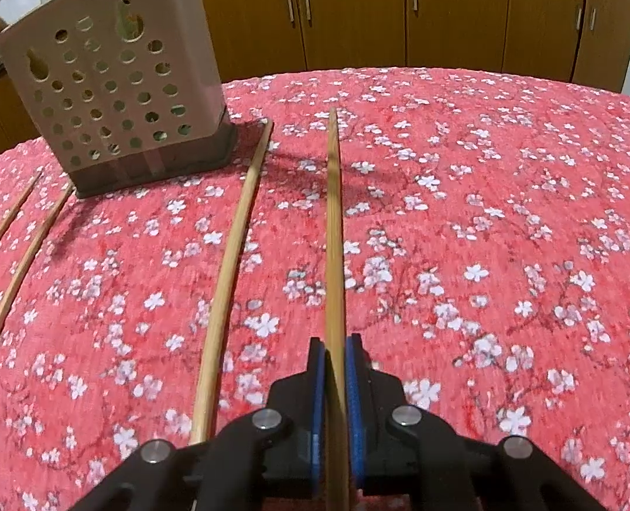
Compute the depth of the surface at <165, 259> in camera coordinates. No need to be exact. The surface at <165, 259> sits 7 inches from the camera.
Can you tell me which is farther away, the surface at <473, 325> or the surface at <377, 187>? In terms of distance to the camera, between the surface at <473, 325> and the surface at <377, 187> the larger belongs to the surface at <377, 187>.
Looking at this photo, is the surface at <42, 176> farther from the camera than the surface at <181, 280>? yes
